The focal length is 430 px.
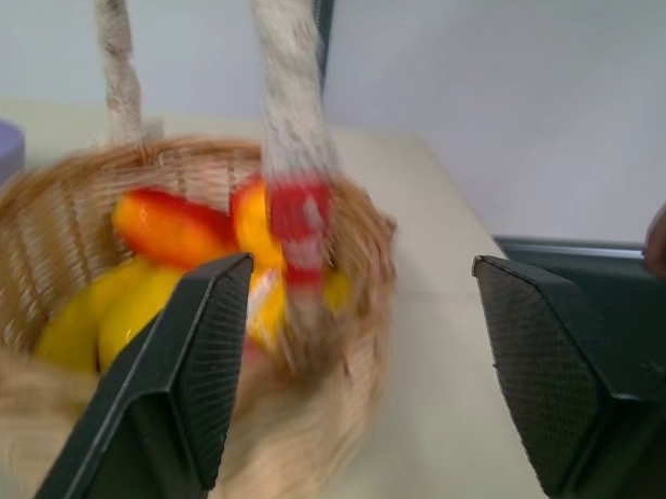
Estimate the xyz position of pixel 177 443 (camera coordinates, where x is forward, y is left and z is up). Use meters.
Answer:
(0.061, 0.023, -0.029)

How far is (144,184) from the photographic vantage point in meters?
0.274

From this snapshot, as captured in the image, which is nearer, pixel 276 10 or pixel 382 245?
pixel 276 10

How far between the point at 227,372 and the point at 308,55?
0.270 ft

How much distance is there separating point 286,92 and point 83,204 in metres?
0.197

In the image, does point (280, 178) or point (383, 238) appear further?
point (383, 238)

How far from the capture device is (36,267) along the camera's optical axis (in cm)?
22.9

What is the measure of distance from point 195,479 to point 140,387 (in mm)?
20

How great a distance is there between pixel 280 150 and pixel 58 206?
0.190 meters

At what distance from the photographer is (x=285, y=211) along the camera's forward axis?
12.0cm

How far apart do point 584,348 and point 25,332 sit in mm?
259

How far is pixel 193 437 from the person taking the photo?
64 millimetres

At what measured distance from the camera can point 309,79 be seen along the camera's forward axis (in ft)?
0.371

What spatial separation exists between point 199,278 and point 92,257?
0.226 metres

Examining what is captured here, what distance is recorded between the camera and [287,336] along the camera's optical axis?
137 mm

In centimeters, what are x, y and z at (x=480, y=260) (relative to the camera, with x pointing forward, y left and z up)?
(10.2, -3.5, -0.3)

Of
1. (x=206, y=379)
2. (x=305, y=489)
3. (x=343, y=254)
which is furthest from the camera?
(x=343, y=254)

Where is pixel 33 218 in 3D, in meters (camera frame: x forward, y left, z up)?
(0.226, 0.163, 0.017)

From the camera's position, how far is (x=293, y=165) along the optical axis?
115 mm

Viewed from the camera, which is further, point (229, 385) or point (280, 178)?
point (280, 178)

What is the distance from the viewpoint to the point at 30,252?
8.84 inches

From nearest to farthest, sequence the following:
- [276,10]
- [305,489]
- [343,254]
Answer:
[276,10], [305,489], [343,254]

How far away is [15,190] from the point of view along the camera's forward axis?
0.216m
